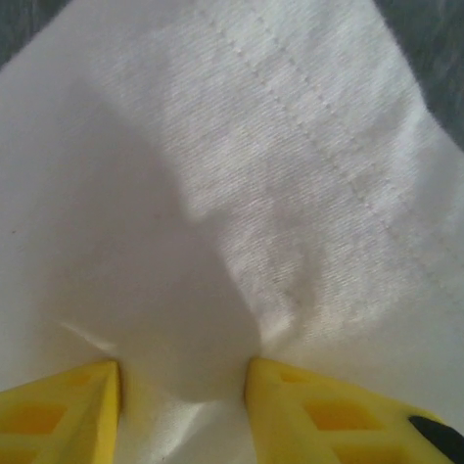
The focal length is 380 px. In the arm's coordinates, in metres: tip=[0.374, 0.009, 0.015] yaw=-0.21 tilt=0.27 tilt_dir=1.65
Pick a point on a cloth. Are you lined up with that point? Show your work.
Cloth: pixel (239, 196)
Going straight down, the gripper lands at: (185, 374)
Offset right in the image ≈ 0.011 m
Offset up in the image ≈ 0.043 m
Image right, in the arm's axes = (cos(yaw), sin(yaw)) = (cos(-0.21), sin(-0.21)) = (0.978, -0.208)
Image up, in the arm's axes = (-sin(yaw), cos(yaw)) = (0.208, 0.978)
Move = offset right × image right + offset up × image up = 0.011 × (0.978, -0.208) + 0.043 × (0.208, 0.978) = (0.020, 0.040) m
Target = tip + move = (0.374, 0.009) + (0.020, 0.040) = (0.394, 0.049) m
Distance to move = √(0.020² + 0.040²) = 0.045 m
Lined up (within 0.02 m)? 0.045 ≥ 0.02, so no
